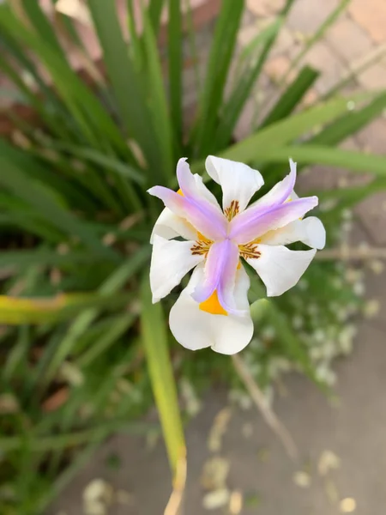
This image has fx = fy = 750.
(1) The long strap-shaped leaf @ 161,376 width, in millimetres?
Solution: 13 millimetres
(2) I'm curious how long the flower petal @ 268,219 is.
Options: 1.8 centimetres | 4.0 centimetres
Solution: 4.0 centimetres
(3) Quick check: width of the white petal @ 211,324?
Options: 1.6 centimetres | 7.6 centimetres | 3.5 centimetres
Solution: 3.5 centimetres
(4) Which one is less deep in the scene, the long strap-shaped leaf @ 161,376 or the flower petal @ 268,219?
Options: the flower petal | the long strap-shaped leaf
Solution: the flower petal
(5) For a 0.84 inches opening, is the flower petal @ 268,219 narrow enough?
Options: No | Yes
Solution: Yes
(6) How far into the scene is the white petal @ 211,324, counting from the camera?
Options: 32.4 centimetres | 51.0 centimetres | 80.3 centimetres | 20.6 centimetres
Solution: 32.4 centimetres
